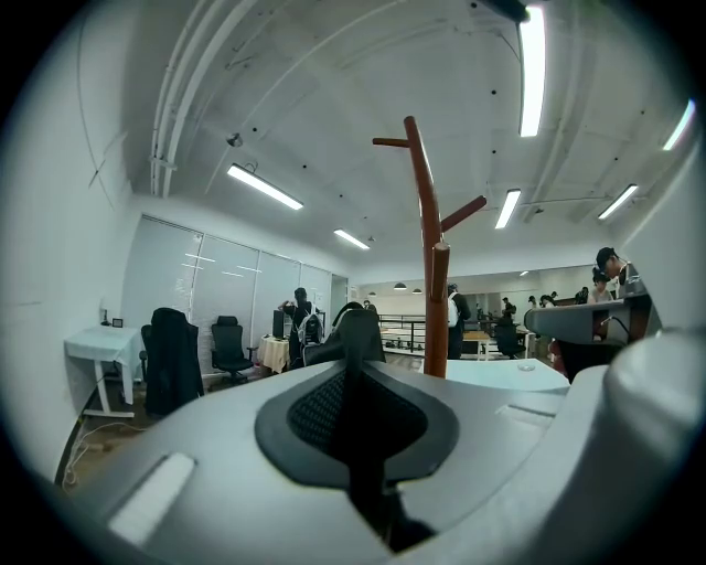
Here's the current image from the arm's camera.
(1) am i right that pixel <306, 212> is further from camera than pixel <385, 233>
A) Yes
B) No
Solution: B
(2) Which is farther from the spot the photo was taken from, pixel <200, 307> or pixel <403, 172>?
A) pixel <200, 307>
B) pixel <403, 172>
Solution: B
(3) How far back is pixel <405, 248> relative to pixel <213, 248>, as seen by the camera?
A) 1.21 m
B) 2.61 m
Solution: B
(4) Is the camera more than 0.81 m away from pixel <224, 385>?
A) No
B) Yes
Solution: B
(5) Please determine how far apart pixel <213, 248> and pixel <405, 248> are.
A) 2.66 m
B) 4.76 m
Solution: B
(6) Using depth, how far is pixel <385, 233> from pixel <306, 212>?
A) 2.37 m
B) 3.66 m
Solution: A
(7) how far is it pixel <403, 172> to pixel <224, 385>
A) 0.81 m
B) 2.54 m
C) 1.44 m
D) 4.50 m
Solution: D
